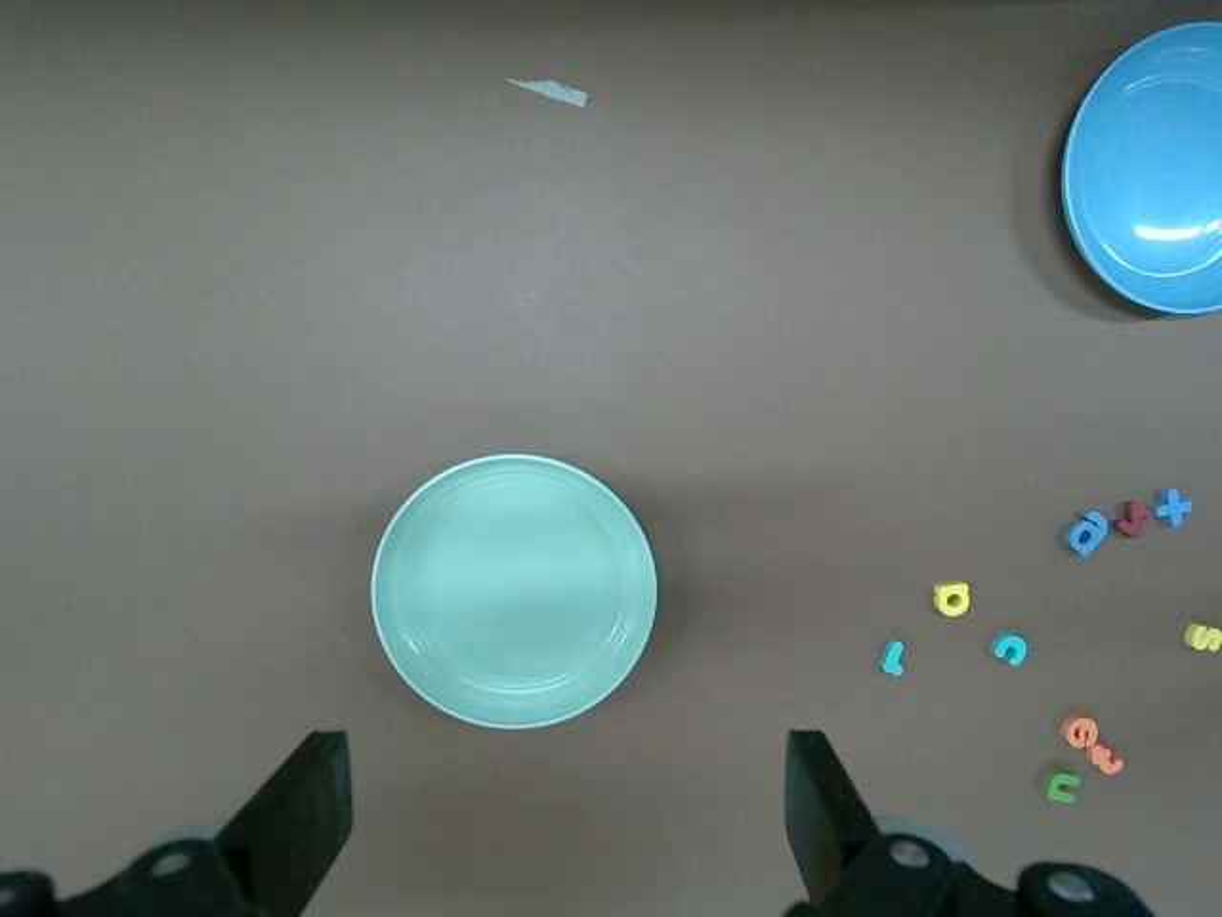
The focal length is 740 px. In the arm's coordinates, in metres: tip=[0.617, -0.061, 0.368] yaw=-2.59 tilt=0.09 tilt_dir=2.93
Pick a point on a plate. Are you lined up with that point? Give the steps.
Plate: pixel (516, 581)
Going straight down, the gripper lands at: (570, 481)
Offset right in the image: about -0.041 m
Offset up in the image: about -0.074 m
Image right, in the arm's axes = (cos(yaw), sin(yaw)) = (cos(-2.59), sin(-2.59)) = (-0.852, -0.524)
Image up, in the arm's axes = (-sin(yaw), cos(yaw)) = (0.524, -0.852)
Move = offset right * image right + offset up * image up = -0.041 * (-0.852, -0.524) + (-0.074) * (0.524, -0.852) = (-0.004, 0.085) m
New position = tip + move = (0.617, -0.061) + (-0.004, 0.085) = (0.613, 0.024) m
Distance to move = sqrt((-0.004)^2 + 0.085^2) = 0.085 m
Lined up (within 0.02 m)? 0.085 >= 0.02, so no
